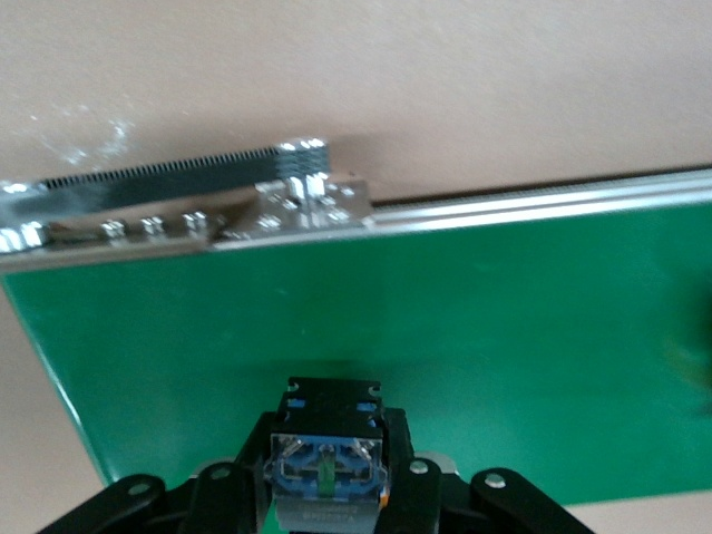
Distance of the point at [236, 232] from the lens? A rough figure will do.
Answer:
15 centimeters
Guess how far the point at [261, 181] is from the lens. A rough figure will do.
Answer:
16 centimeters
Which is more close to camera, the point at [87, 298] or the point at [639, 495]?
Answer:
The point at [87, 298]
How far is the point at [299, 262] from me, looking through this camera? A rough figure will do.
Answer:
15 centimeters
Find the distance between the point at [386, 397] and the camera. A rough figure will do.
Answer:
17 centimeters
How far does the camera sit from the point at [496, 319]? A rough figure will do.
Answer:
16 centimeters
